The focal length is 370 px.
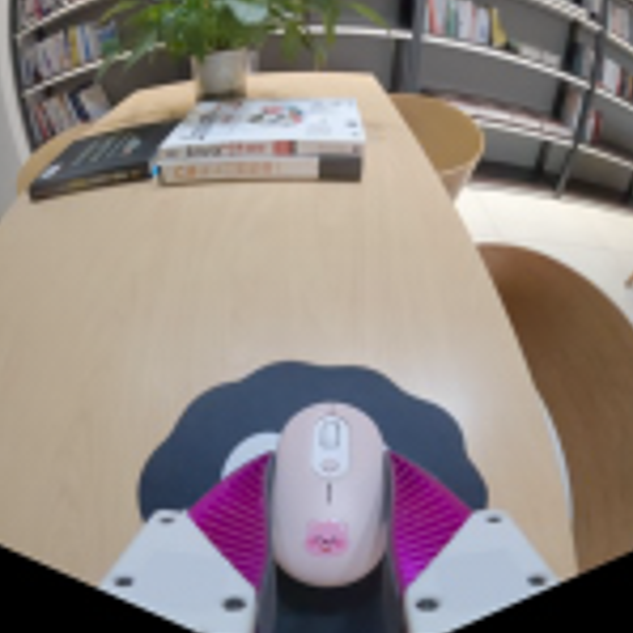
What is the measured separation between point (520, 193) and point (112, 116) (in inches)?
87.58

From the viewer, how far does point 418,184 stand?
0.451 metres

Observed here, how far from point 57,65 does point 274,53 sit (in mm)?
1295

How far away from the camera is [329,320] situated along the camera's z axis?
302 mm

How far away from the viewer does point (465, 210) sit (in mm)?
1837

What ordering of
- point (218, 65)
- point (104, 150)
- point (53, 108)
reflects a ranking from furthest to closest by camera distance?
point (53, 108) → point (218, 65) → point (104, 150)

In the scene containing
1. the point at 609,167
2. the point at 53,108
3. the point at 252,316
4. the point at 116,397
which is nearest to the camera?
the point at 116,397

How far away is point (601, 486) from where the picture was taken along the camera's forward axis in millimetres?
295

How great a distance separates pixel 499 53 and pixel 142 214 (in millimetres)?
1885

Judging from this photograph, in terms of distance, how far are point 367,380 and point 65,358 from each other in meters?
0.256

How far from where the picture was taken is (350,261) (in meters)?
0.350

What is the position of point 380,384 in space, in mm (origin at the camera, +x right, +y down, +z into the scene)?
(45, 48, 258)

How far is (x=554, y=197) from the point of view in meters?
2.008

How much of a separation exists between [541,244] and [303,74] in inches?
58.65

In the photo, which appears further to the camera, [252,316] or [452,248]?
[452,248]

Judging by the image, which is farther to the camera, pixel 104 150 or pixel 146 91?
pixel 146 91

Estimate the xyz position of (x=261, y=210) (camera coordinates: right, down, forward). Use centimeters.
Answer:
(-6.3, -12.0, 40.5)

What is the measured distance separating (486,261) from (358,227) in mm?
180

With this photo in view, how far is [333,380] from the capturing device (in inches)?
10.29

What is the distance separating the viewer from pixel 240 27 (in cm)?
44.1

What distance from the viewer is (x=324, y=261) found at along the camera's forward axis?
1.147ft

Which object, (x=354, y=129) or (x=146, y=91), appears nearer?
(x=354, y=129)

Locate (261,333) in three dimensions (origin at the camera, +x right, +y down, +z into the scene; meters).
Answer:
(-0.044, 0.013, 0.293)
